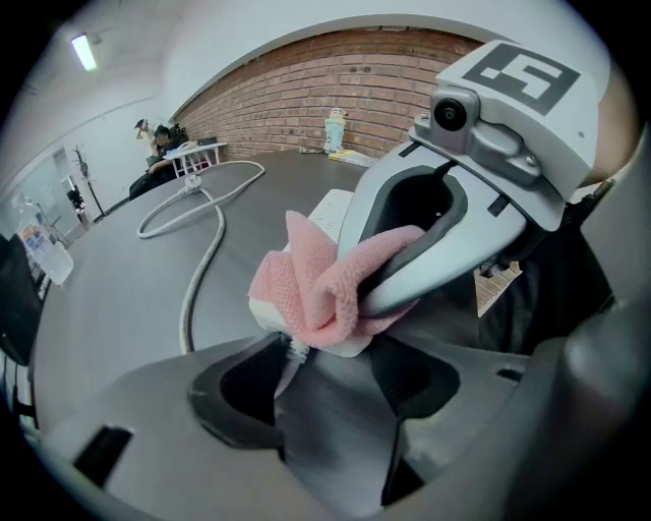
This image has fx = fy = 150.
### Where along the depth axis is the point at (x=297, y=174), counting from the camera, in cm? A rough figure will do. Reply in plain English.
Relative to the camera, the point at (x=297, y=174) sits at a depth of 39 cm.

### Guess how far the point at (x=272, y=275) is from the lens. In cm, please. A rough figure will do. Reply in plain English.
The estimated depth of the point at (x=272, y=275) from the camera is 10 cm.

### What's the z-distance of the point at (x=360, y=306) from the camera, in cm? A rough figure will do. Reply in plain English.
The z-distance from the camera to the point at (x=360, y=306) is 9 cm.

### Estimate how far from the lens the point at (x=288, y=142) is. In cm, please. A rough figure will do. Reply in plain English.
The camera is separated from the point at (x=288, y=142) by 91 cm.

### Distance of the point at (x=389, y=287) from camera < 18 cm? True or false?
True

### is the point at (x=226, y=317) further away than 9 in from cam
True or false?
False

